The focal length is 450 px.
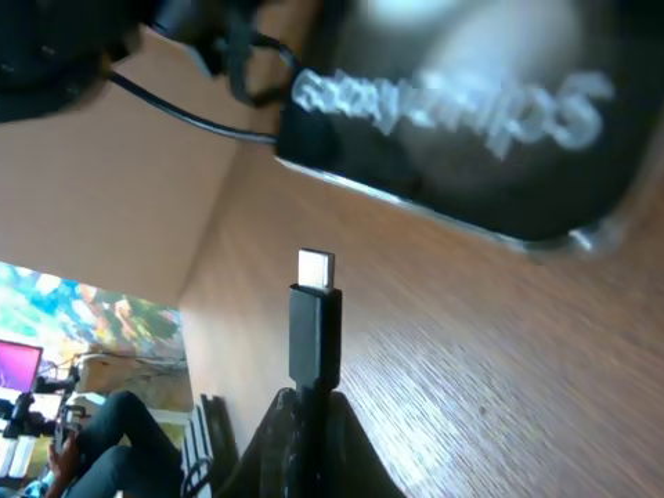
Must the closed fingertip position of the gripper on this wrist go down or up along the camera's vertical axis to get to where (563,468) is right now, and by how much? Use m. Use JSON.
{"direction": "down", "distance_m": 0.043}

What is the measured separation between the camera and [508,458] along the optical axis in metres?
0.177

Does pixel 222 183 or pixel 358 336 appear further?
pixel 222 183

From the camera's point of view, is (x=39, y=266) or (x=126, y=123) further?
(x=39, y=266)

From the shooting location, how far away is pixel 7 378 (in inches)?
76.93

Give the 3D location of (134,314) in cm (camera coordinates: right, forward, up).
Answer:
(-100.4, 225.3, -33.4)

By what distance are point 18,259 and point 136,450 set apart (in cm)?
89.2

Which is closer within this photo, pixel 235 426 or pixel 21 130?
pixel 235 426

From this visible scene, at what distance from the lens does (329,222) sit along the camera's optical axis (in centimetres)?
36.7

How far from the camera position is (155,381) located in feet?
6.807

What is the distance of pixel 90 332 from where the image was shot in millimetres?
2192

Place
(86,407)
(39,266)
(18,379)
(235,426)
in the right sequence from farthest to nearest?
(18,379) > (86,407) > (39,266) > (235,426)

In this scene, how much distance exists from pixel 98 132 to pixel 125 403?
1.173m

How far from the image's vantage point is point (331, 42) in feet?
0.274

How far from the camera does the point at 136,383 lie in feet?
6.654

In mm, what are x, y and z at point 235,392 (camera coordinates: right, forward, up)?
(-93, 431, -138)

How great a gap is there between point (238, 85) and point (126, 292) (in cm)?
70.0

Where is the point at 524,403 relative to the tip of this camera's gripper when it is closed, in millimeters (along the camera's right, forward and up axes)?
(79, 84, -26)

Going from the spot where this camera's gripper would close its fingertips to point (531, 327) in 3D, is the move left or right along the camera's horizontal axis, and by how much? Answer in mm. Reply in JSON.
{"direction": "right", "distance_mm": 85}

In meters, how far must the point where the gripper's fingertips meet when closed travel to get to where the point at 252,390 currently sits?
0.324

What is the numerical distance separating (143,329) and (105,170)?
1.760 meters

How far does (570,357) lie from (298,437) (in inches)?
5.31

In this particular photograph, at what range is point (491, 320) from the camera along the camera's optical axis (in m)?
0.204

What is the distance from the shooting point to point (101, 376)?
1988 millimetres

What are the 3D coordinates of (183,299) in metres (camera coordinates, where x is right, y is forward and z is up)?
(-0.245, 0.731, -0.083)

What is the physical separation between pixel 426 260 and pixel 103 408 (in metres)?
1.589

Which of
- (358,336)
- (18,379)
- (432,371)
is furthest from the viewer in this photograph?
(18,379)
